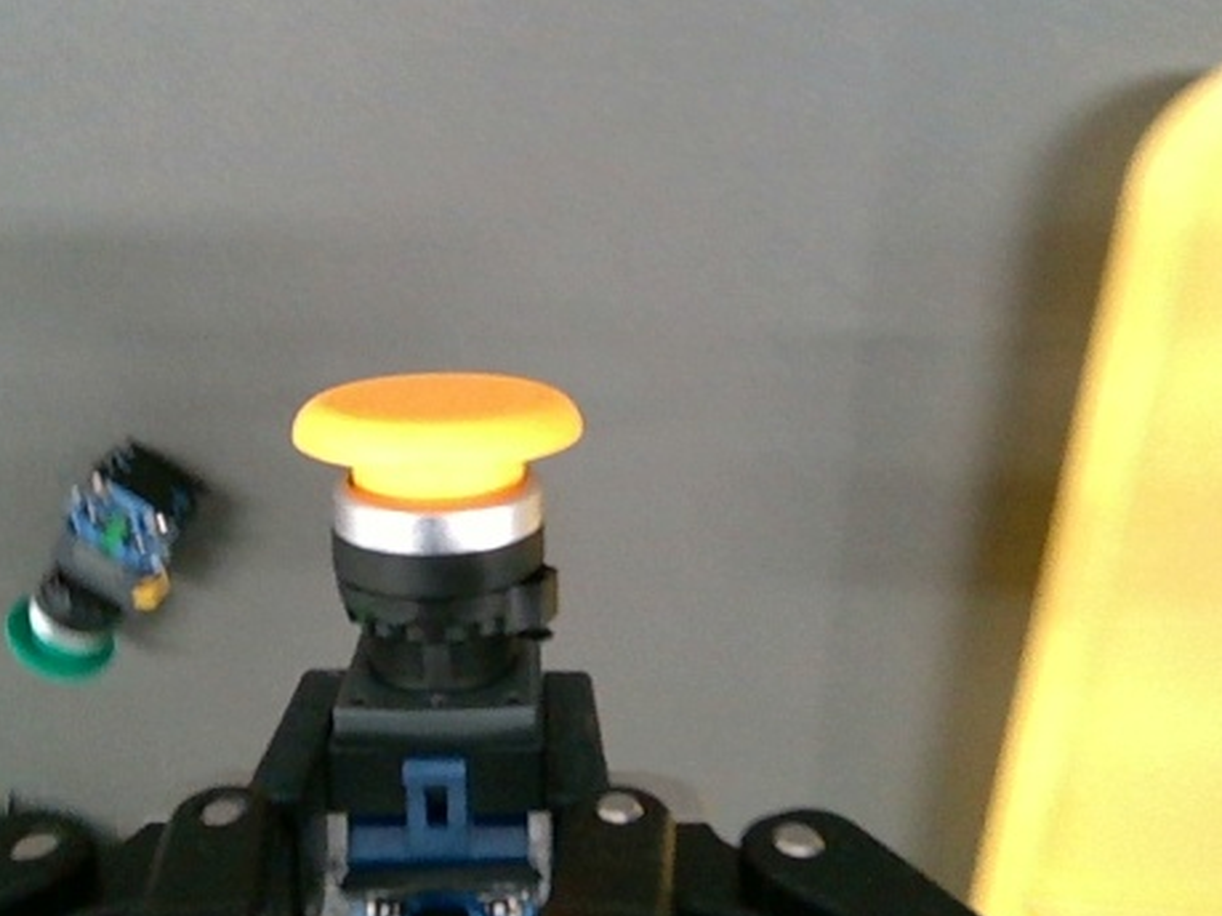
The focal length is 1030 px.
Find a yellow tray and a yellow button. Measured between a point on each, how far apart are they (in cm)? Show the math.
Yellow tray: at (1162, 824), depth: about 36.4 cm
Yellow button: at (416, 438), depth: about 13.1 cm
Difference in the image plane: about 29.1 cm
Depth difference = 36.4 - 13.1 = 23.3 cm
Total distance = sqrt(difference in the image plane^2 + depth difference^2) = sqrt(29.1^2 + 23.3^2) = 37.3 cm
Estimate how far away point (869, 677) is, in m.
0.358
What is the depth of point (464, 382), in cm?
15.6
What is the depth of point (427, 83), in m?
0.305
